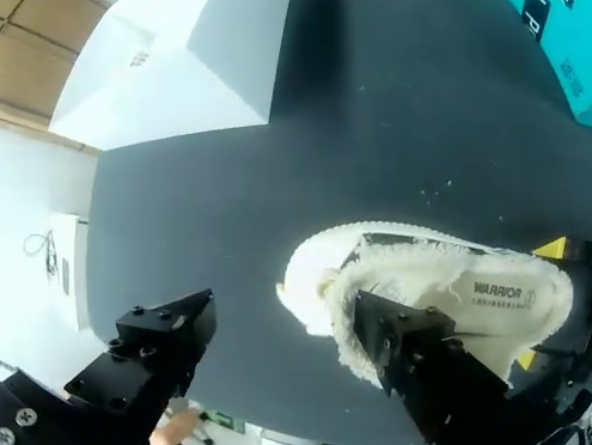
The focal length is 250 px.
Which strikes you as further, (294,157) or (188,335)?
(294,157)

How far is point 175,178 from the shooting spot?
30.0 cm

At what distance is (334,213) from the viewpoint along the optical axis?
9.12 inches

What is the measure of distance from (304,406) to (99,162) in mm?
533

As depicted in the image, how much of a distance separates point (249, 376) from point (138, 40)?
26.57 inches

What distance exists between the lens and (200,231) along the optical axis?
0.28m

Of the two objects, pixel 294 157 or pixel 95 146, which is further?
pixel 95 146

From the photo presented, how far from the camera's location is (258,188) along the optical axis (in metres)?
0.26

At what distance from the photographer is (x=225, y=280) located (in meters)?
0.26

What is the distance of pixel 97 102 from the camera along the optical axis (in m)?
0.19

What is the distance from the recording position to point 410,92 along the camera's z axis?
0.21m

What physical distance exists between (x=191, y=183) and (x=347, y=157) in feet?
0.61

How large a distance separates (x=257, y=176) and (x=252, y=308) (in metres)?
0.14

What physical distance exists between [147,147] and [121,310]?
0.27 metres

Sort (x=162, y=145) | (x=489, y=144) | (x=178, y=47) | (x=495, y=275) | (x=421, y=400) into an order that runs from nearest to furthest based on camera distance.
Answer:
(x=421, y=400) → (x=178, y=47) → (x=495, y=275) → (x=489, y=144) → (x=162, y=145)

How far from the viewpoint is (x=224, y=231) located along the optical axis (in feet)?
0.88

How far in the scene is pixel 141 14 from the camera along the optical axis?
0.32m

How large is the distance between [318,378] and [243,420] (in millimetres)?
130

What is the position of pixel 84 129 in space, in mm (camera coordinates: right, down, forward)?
(-318, -134, 261)

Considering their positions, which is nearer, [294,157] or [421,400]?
[421,400]

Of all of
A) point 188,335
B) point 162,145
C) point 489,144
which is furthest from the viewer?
point 162,145

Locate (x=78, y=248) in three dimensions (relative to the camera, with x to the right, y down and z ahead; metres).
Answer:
(-0.786, 0.112, 0.663)

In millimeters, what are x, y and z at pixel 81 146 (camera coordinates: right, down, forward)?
(-992, -335, 819)
